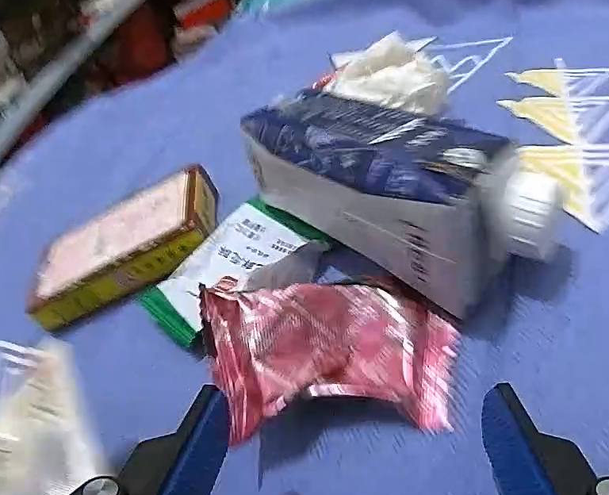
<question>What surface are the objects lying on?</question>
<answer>They are lying on a blue cloth-like surface with white and yellow patterns.</answer>
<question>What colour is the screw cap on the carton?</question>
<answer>White</answer>
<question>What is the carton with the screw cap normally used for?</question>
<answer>It is normally used for holding and pouring a drink such as milk.</answer>
<question>Which of the two, the spot at (343,315) or the pink box at (124,243), is further from the camera? Use a full sentence.</question>
<answer>As for the spot at (343,315) and the pink box at (124,243), the farther away is the pink box at (124,243).</answer>
<question>Is the gap between the camera and the carton at (386,197) smaller than 8.7 centimetres? Yes or no?</question>
<answer>No.</answer>
<question>I want to know how far the red wrapper at (331,355) is from the camera. Use a full sentence.</question>
<answer>The photo places the red wrapper at (331,355) at a depth of 14.9 centimetres.</answer>
